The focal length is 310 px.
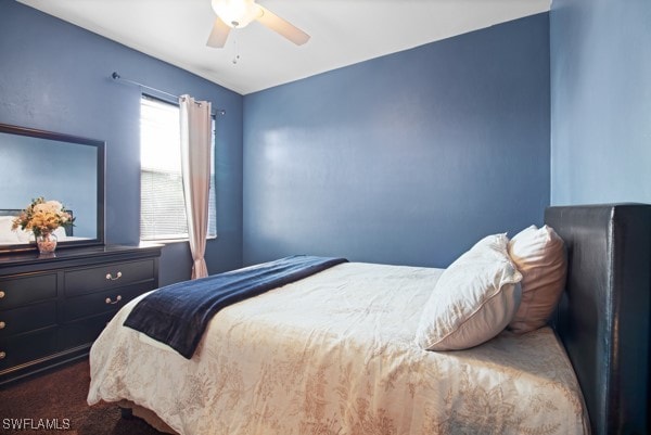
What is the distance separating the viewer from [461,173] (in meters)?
2.83

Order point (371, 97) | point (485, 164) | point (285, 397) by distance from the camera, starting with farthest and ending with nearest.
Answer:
point (371, 97)
point (485, 164)
point (285, 397)

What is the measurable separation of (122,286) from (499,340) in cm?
269

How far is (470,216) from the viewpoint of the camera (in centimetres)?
279

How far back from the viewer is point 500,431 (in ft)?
2.87

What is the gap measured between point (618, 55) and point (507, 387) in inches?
47.6

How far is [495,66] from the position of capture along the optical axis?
2678 millimetres

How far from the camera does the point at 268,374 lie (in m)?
1.21

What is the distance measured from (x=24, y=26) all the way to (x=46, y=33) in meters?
0.13

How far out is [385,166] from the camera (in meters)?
3.19

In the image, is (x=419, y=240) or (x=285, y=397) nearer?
(x=285, y=397)

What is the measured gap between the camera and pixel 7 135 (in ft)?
7.26

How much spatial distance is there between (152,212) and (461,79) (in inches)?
130

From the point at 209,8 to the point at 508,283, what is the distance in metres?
2.77

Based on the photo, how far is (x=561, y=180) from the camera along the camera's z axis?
2.10 meters

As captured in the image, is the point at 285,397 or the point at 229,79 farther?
the point at 229,79

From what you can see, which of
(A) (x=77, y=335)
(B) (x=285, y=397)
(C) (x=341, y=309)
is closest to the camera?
(B) (x=285, y=397)

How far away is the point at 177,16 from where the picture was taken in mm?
2510

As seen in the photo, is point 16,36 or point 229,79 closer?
point 16,36

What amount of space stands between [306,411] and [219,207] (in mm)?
3145

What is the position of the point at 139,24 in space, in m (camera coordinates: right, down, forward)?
(-1.58, -1.64, 2.61)

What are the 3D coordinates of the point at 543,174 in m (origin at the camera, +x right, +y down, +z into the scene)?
(1.78, -0.36, 2.52)

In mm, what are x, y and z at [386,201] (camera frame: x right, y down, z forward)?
(635, -169, 3193)
